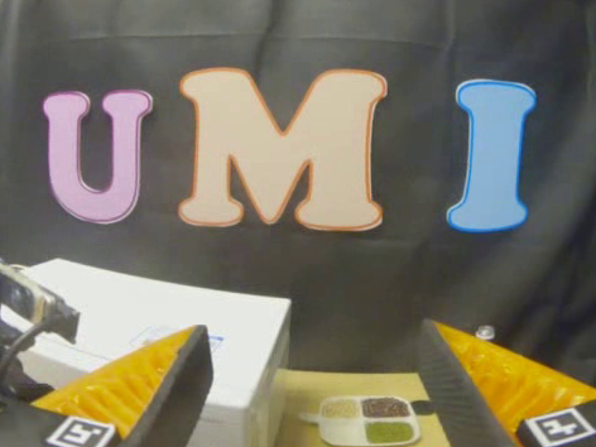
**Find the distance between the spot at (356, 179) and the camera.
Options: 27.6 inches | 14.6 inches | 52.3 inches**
27.6 inches

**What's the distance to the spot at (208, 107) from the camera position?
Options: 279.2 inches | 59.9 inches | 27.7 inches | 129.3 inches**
27.7 inches

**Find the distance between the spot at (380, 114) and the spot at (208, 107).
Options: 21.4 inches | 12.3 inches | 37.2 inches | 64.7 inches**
12.3 inches

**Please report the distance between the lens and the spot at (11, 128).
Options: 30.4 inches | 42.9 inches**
30.4 inches

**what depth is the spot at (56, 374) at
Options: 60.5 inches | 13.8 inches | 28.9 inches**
13.8 inches

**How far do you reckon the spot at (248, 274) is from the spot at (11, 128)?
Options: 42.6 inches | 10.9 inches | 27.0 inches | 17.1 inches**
27.0 inches

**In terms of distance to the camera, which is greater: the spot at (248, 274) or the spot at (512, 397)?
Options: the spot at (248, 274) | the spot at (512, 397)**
the spot at (248, 274)

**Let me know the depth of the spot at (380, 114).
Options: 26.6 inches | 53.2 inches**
26.6 inches

